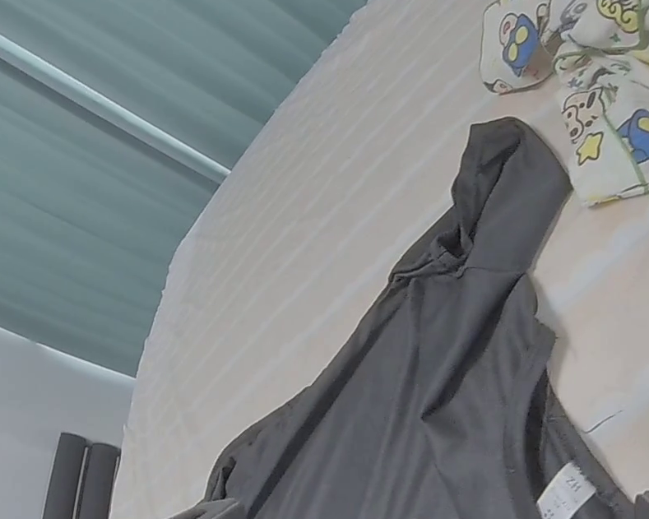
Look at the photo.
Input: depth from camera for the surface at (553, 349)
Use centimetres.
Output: 21.1 cm.
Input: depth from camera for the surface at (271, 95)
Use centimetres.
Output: 157.7 cm.
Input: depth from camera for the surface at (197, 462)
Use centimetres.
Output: 57.5 cm.
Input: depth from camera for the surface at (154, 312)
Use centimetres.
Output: 225.6 cm.
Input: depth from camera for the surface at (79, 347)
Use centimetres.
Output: 240.1 cm.
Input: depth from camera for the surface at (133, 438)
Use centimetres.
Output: 99.1 cm.
